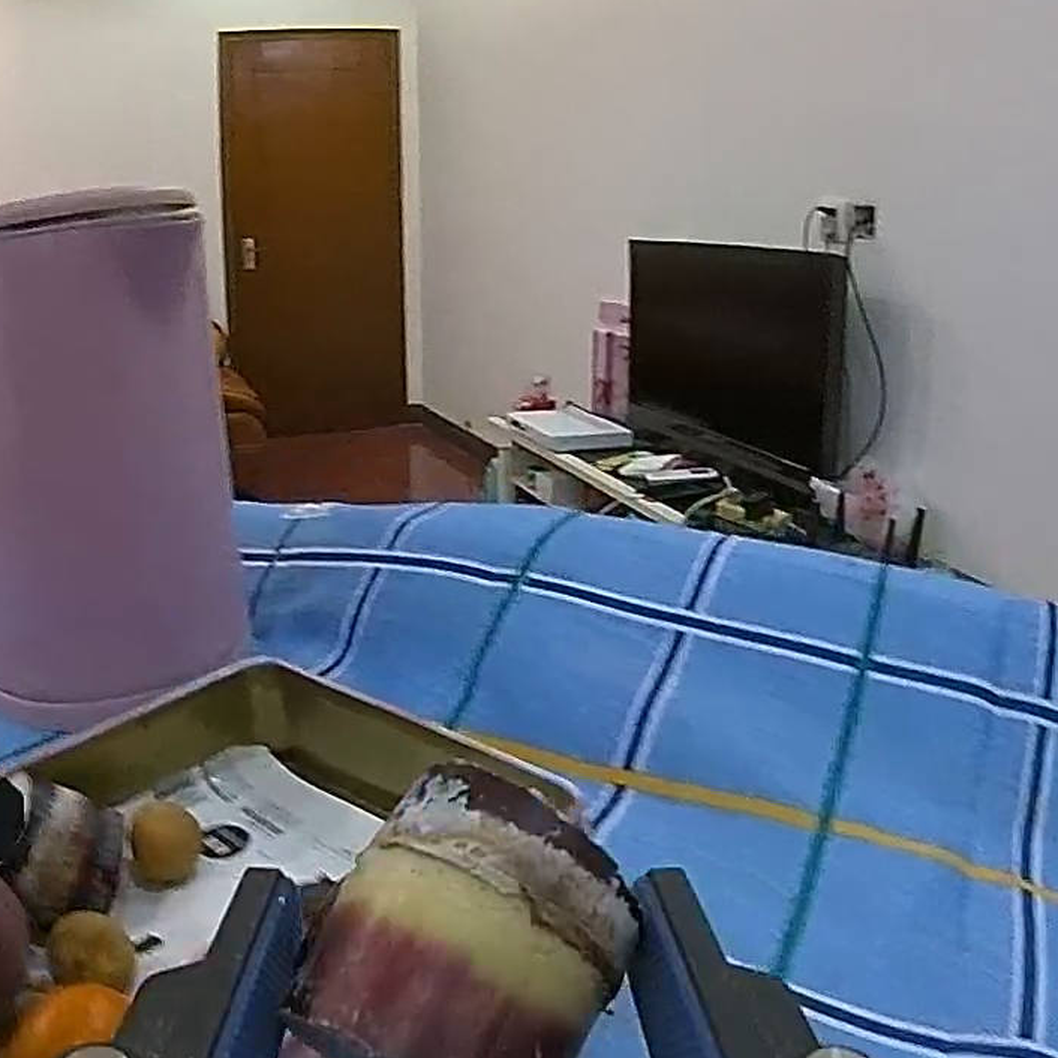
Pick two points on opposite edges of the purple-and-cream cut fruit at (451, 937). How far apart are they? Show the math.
True size: about 3.3 cm
Edge pixels: (344, 881), (597, 1013)
Size in the image = sqrt((597 - 344)^2 + (1013 - 881)^2) = 285 px
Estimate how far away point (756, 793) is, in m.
0.32
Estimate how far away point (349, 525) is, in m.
0.48
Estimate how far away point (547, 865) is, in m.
0.10
